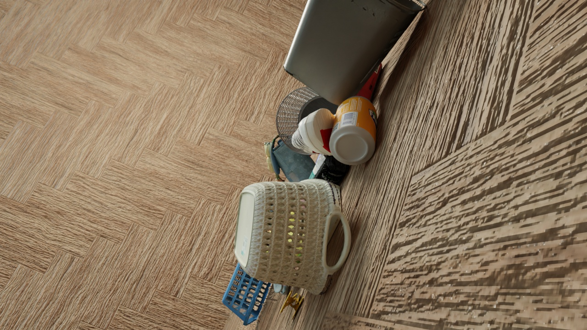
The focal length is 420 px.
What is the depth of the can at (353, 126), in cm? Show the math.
Edges: (353, 96), (353, 165)
Actual size: about 12.6 cm
Size in the image = 165 - 96 = 69 px
Distance from the camera = focal length * actual size / size in the image = 420 * 12.6 / 69 = 76.7 cm
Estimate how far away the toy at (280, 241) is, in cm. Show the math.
Edges: (287, 196), (282, 285)
Actual size: about 20.1 cm
Size in the image = sqrt((287 - 282)^2 + (285 - 196)^2) = 89 px
Distance from the camera = focal length * actual size / size in the image = 420 * 20.1 / 89 = 94.9 cm
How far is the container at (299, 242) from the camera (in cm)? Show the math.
Edges: (235, 236), (351, 236)
Actual size: about 19.6 cm
Size in the image = 351 - 235 = 116 px
Distance from the camera = focal length * actual size / size in the image = 420 * 19.6 / 116 = 71.0 cm
